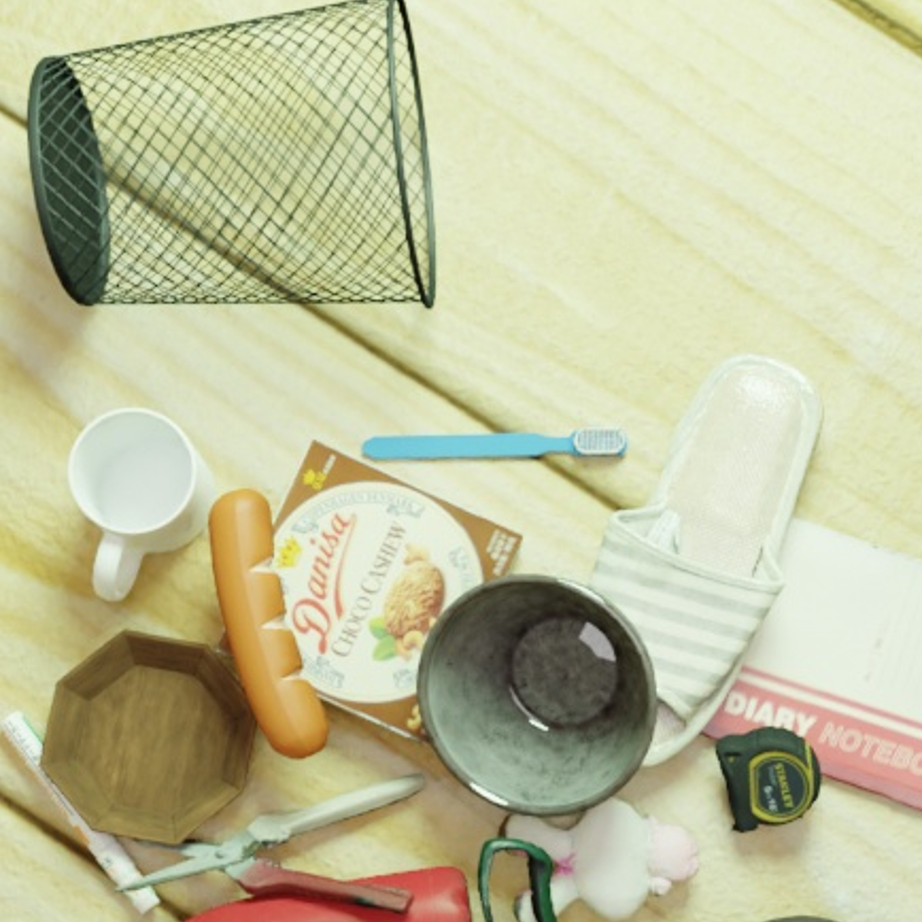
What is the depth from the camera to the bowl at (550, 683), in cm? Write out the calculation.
Edges: (535, 574), (535, 817)
Real span across the view: about 14.3 cm
Span in pixels = 817 - 574 = 243 px
Focal length: about 1950 px
Depth = focal length * real span / span in pixels = 1950 * 14.3 / 243 = 114.8 cm
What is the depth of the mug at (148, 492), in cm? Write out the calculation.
Edges: (121, 407), (121, 602)
Real span across the view: about 11.7 cm
Span in pixels = 602 - 407 = 195 px
Depth = focal length * real span / span in pixels = 1950 * 11.7 / 195 = 117.0 cm
